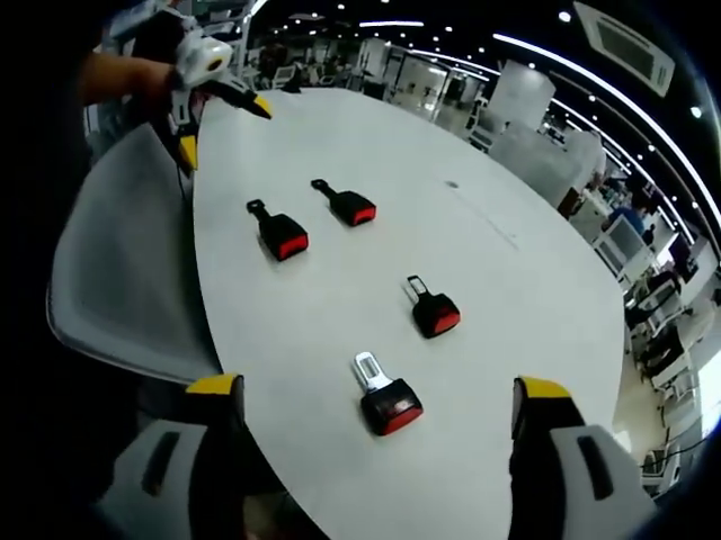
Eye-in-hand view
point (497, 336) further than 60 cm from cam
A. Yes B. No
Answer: B
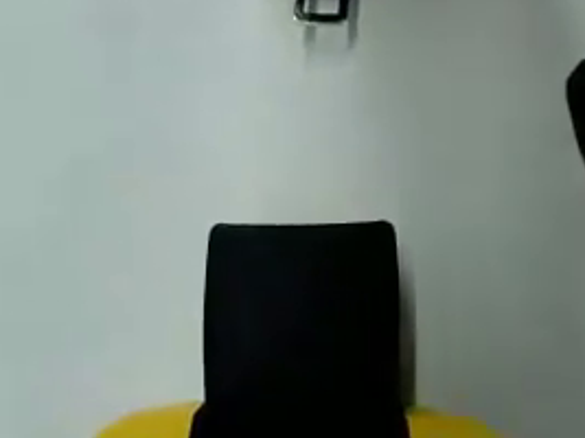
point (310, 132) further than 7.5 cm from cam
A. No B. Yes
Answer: B
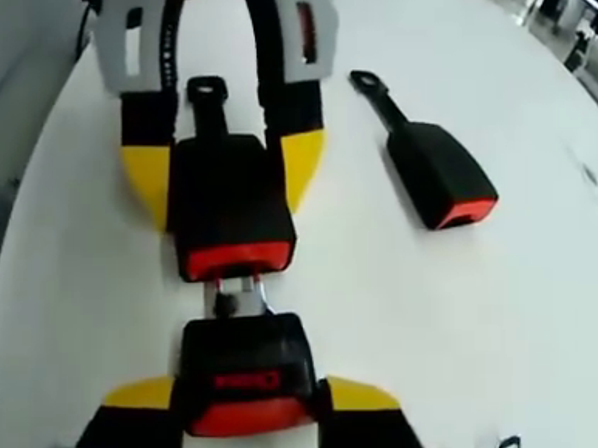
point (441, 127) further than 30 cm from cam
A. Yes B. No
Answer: B
